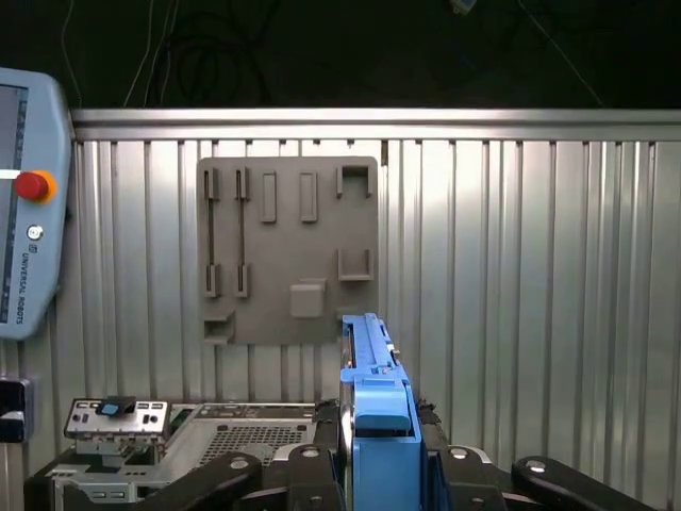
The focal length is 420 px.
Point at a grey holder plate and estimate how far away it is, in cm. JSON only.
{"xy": [287, 250], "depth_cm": 48.8}
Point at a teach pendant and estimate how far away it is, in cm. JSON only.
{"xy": [27, 202], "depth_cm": 45.4}
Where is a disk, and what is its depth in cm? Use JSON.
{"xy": [371, 389], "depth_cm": 14.0}
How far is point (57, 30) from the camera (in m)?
1.309
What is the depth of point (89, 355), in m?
0.503
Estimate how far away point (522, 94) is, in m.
1.305
